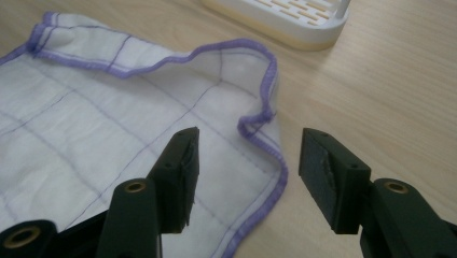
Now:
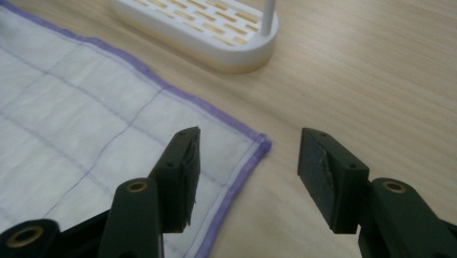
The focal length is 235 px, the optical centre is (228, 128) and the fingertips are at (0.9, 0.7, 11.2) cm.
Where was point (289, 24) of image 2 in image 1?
[349, 15]
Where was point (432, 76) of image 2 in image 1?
out of view
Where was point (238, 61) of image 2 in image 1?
[315, 39]
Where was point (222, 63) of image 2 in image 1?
[300, 41]
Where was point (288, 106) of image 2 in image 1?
[356, 78]
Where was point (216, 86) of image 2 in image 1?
[293, 59]
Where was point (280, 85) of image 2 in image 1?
[347, 61]
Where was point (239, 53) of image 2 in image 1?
[318, 30]
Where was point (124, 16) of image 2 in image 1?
[210, 2]
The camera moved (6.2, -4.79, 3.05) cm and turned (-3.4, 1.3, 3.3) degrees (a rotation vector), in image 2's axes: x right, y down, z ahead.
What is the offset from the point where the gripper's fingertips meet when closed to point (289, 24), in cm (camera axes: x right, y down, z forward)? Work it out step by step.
Match in image 1: (349, 15)
Lens distortion: small
With the camera's turn undone = (349, 15) rotated by (3.4, -1.3, -3.3) degrees = (339, -8)
Shift in x = 339 - 289 = 50 px
Pixels from centre = 339 - 228 = 111 px
Depth = (focal length * move right - pixels from centre * move ahead) / shift = (235 * 6.2 - 111 * 3.05) / 50 = (1457 - 338.55) / 50 = 1118.45 / 50 = 22.4 cm
Right of the camera ~ 5.9 cm
Down from the camera ~ -10.1 cm
From the fingertips = (right, down, depth) - fingertips = (5.9, -10.1, 22.4) - (0.9, 0.7, 11.2) = (5.0, -10.8, 11.2) cm
Between the fingers? no
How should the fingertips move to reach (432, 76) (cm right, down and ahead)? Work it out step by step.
Match in image 1: out of view, so can't triangulate
Depth by eye ~ 19.3 cm
Right of the camera ~ 17.0 cm
Down from the camera ~ -4.3 cm
From the fingertips = (right, down, depth) - fingertips = (17.0, -4.3, 19.3) - (0.9, 0.7, 11.2) = (16.1, -5.0, 8.1) cm
Between the fingers? no
